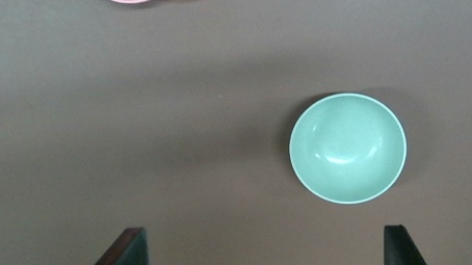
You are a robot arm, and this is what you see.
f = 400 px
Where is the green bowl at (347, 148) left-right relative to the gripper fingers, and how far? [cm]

right: 8.3 centimeters

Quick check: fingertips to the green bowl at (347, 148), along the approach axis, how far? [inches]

roughly 13.7 inches

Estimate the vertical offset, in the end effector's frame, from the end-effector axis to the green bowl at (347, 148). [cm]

down: 6.2 centimeters

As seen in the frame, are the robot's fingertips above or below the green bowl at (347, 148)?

below

